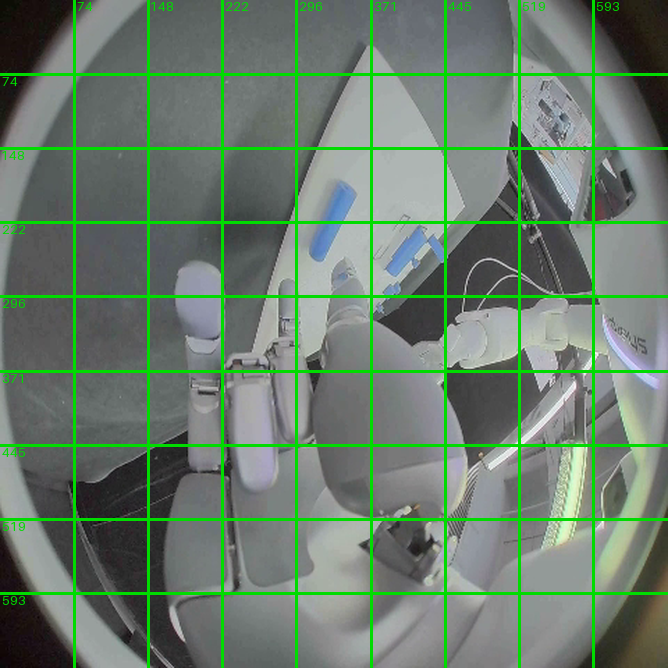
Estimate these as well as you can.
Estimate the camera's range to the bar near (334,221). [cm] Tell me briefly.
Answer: Along the camera's viewing axis, the bar near (334,221) is 11.5 cm out.
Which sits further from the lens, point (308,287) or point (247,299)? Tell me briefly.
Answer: Comparing how far point (247,299) and point (308,287) are from the camera, the farther is point (308,287).
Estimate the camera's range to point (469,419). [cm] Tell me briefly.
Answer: Point (469,419) appears at a camera distance of 88.8 cm.
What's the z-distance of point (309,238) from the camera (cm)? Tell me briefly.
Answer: From where the picture was taken, point (309,238) is about 13.5 cm away.
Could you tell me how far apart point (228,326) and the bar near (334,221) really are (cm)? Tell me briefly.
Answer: Measured in 3D, the distance from point (228,326) to the bar near (334,221) is 12.2 cm.
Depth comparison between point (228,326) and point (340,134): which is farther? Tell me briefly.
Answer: Of point (228,326) and point (340,134), the more remote from the camera is point (228,326).
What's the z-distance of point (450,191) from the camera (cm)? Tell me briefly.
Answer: The z-distance from the camera to point (450,191) is 20.9 cm.
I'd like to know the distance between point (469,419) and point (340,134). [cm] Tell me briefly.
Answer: The distance of point (469,419) from point (340,134) is about 126.9 cm.
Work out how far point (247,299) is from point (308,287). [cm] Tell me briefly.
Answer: Point (247,299) and point (308,287) are 6.6 cm apart.
